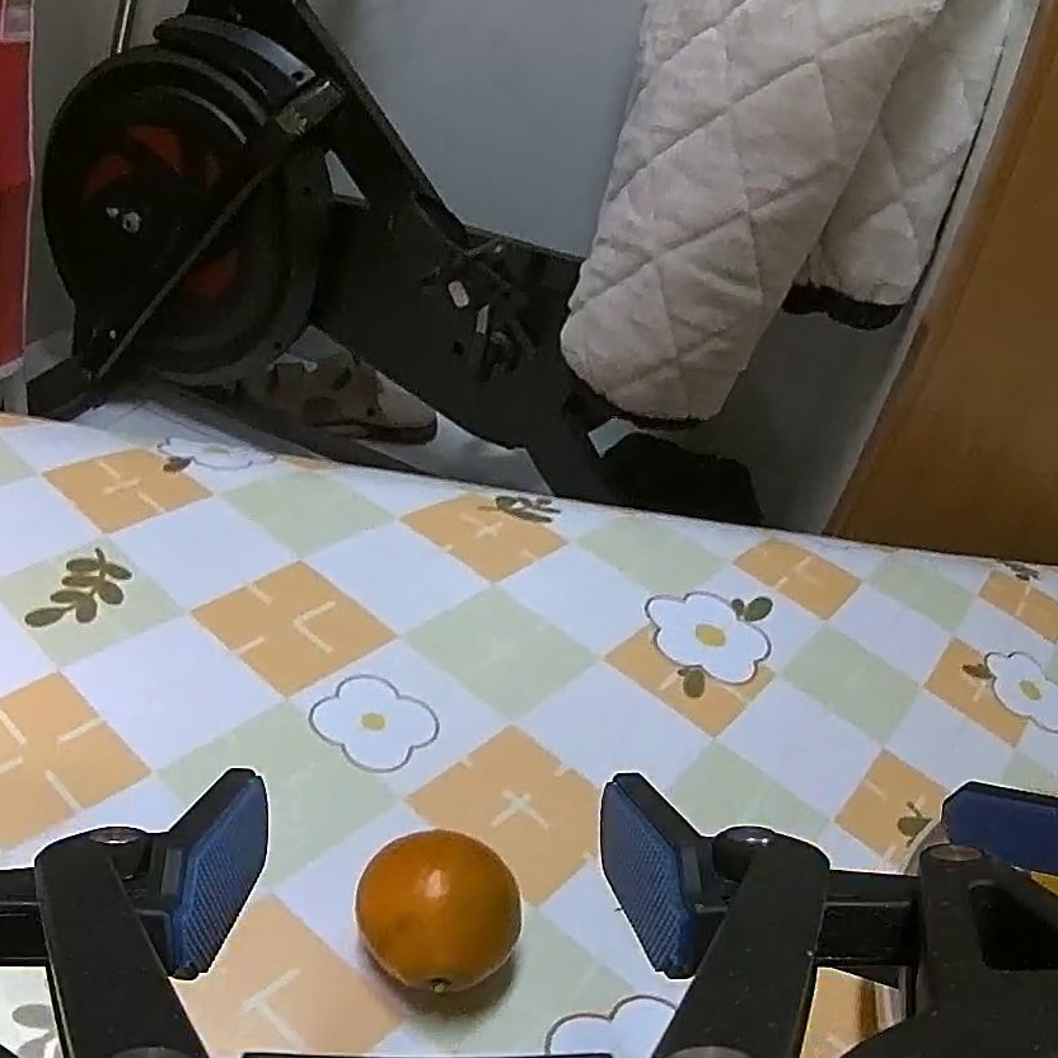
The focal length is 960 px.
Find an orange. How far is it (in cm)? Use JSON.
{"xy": [434, 904], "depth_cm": 22.7}
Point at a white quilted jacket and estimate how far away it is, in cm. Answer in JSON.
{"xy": [822, 37], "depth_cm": 59.0}
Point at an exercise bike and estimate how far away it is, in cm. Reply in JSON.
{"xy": [200, 226], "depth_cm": 109.7}
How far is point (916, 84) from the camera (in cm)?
62.0
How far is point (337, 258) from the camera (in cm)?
111.7
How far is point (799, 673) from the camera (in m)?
0.38
